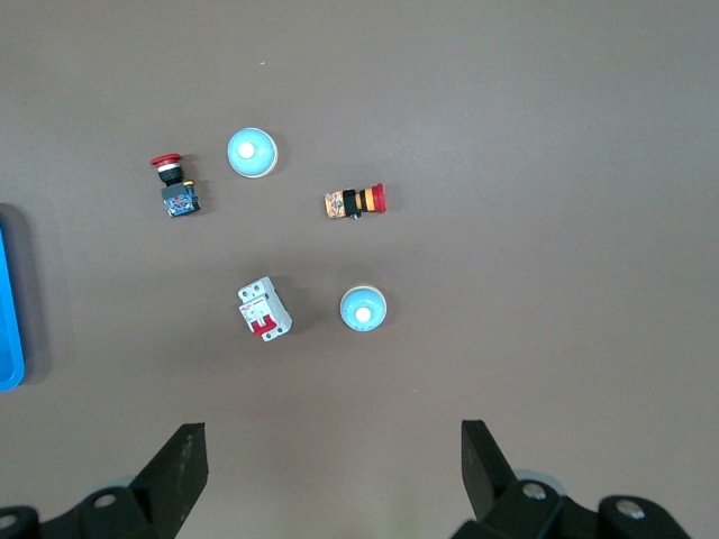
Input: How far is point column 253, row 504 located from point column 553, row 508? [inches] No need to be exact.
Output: 27 in.
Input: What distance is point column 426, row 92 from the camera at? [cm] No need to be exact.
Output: 56 cm.
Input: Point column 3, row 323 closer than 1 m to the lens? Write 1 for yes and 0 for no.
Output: 1
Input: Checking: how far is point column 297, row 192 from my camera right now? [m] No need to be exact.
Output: 0.59 m.
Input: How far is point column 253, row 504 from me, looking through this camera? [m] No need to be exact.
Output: 0.67 m.
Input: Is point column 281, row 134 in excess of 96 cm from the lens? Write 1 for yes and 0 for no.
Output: 0
